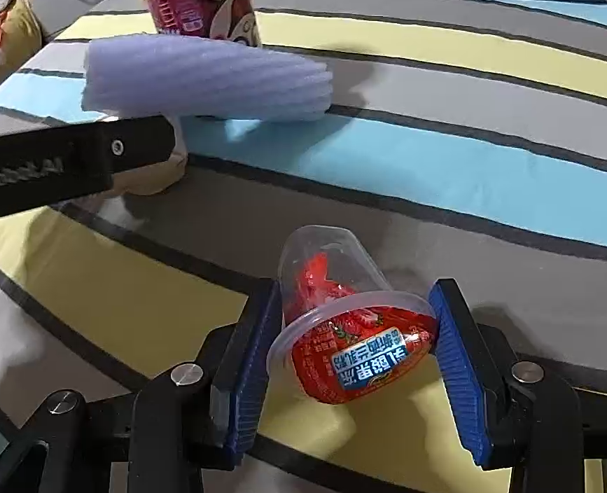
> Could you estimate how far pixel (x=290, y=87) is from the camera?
18 cm
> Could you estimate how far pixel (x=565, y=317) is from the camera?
13 cm
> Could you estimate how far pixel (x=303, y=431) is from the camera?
12 cm
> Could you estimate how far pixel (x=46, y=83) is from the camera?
29 cm
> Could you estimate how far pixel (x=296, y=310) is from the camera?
11 cm
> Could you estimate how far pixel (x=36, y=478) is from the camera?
6 cm
